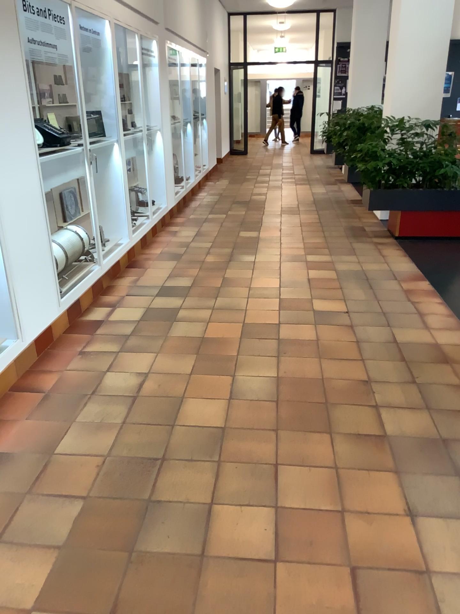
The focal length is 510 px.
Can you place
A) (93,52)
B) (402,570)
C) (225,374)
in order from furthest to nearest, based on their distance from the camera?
(93,52) > (225,374) > (402,570)

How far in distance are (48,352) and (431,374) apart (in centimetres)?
234

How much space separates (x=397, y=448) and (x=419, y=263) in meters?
2.91

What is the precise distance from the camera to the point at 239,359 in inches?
121

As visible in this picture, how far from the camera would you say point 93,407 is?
8.65 feet

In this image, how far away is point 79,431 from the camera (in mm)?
2441

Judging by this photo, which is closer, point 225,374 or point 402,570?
point 402,570

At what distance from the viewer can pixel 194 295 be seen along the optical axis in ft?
13.5

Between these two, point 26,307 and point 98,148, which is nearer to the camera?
point 26,307

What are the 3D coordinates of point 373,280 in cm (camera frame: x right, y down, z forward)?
(124, -17, 435)

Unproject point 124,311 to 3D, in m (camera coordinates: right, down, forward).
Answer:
(-0.79, 0.09, 3.83)

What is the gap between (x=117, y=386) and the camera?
2.83 metres

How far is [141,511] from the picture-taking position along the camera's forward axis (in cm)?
196

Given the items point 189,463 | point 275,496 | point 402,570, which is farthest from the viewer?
point 189,463

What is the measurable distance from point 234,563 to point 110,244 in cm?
321

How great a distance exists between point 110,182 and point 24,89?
4.75ft

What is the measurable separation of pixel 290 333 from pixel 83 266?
168 centimetres

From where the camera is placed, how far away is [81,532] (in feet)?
6.12

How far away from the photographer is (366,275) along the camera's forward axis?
4.46 m

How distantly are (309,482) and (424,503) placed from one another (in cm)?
45

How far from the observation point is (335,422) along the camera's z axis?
2.47m

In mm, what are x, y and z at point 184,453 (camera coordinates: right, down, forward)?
(-201, 689, 2287)

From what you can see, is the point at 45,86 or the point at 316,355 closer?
the point at 316,355
